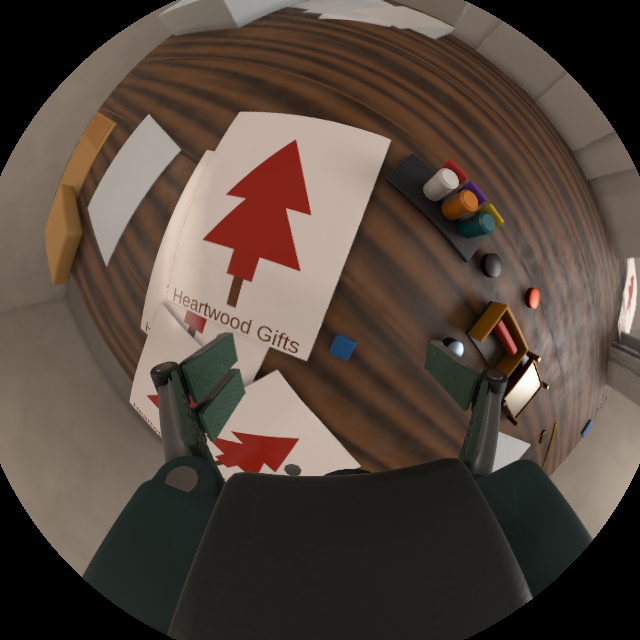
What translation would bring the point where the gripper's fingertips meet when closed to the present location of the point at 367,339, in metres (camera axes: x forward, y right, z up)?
(0.070, 0.045, 0.012)

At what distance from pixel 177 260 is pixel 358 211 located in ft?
0.785

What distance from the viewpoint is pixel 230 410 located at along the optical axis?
14.8 centimetres

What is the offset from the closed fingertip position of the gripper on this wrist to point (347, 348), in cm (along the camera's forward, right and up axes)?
(6.6, 2.1, 0.3)

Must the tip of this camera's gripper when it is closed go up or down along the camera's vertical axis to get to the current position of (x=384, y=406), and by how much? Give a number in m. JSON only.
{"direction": "down", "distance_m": 0.081}

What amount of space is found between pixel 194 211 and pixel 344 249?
202mm

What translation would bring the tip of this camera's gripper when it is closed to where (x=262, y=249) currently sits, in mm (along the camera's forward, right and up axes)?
(52, -76, 115)

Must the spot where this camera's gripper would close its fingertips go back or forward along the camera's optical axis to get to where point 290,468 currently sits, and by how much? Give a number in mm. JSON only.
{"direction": "back", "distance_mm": 149}

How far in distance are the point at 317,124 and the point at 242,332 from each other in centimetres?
28.4

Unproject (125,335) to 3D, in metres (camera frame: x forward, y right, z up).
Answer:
(0.276, -0.364, -0.029)

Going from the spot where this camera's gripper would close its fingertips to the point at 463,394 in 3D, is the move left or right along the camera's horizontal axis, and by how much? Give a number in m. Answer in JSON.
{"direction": "right", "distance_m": 0.082}

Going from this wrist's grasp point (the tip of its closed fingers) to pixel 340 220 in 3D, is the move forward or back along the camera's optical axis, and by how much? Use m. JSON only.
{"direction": "forward", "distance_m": 0.039}

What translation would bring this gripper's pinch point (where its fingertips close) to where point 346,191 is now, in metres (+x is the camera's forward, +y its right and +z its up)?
(0.031, 0.019, 0.177)

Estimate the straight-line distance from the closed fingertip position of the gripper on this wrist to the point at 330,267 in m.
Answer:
0.105

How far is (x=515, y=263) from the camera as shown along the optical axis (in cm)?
20.3

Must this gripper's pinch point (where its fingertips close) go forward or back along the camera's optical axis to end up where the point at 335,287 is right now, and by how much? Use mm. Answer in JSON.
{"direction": "forward", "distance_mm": 61}

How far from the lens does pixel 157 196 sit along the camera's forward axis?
22.1 centimetres

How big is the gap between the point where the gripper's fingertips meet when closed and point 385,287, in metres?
0.111

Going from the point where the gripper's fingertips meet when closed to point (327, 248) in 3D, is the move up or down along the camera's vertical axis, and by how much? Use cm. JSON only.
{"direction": "up", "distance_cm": 11.2}

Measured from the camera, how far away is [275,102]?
181 millimetres
